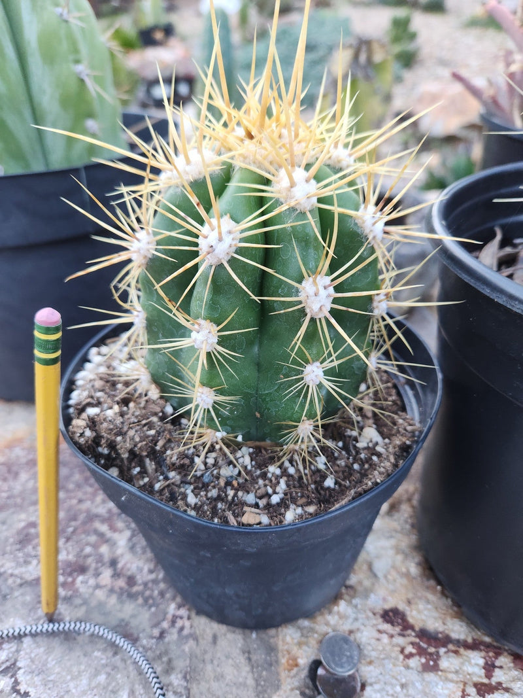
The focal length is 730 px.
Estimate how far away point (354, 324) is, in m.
0.258
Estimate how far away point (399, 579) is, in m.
0.324
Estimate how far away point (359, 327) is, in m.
0.261
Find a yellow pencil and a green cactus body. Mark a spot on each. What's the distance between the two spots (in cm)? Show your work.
Yellow pencil: pixel (47, 448), depth ≈ 25.5 cm
Green cactus body: pixel (259, 308), depth ≈ 24.4 cm
Difference across the image ≈ 8.9 cm
Depth difference = 25.5 - 24.4 = 1.1 cm
Straight-line distance = sqrt(difference across the image^2 + depth difference^2) = sqrt(8.9^2 + 1.1^2) = 9.0 cm
